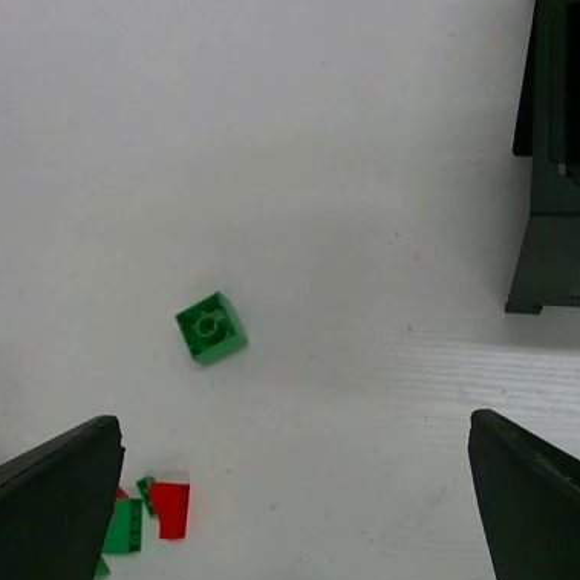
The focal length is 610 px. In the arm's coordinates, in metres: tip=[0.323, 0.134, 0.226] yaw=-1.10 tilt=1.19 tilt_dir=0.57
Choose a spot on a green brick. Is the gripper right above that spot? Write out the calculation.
Green brick: at (211, 328)
Where the gripper would land: (393, 486)
Gap right in the picture: about -0.104 m
Gap up in the picture: about 0.096 m
Picture right, in the arm's axes = (cos(yaw), sin(yaw)) = (cos(-1.10), sin(-1.10)) = (0.454, -0.891)
Picture up, in the arm's axes = (-sin(yaw), cos(yaw)) = (0.891, 0.454)
Move = gap right * picture right + gap up * picture up = -0.104 * (0.454, -0.891) + 0.096 * (0.891, 0.454) = (0.038, 0.136) m
New position = tip + move = (0.323, 0.134) + (0.038, 0.136) = (0.361, 0.270) m
Distance to move = sqrt(0.038^2 + 0.136^2) = 0.141 m
Lined up (within 0.02 m)? 0.141 >= 0.02, so no
